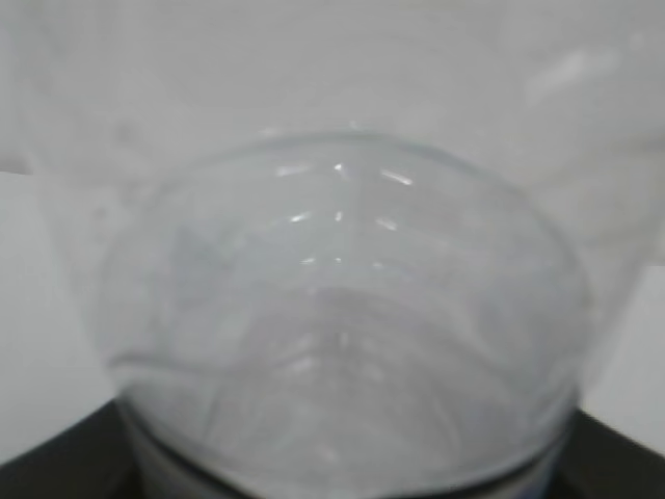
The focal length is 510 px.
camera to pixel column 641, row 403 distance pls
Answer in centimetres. 25.9 cm
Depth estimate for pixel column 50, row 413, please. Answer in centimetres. 23.4 cm
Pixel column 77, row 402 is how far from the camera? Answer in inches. 9.4 in
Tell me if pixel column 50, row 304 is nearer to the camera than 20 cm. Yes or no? no
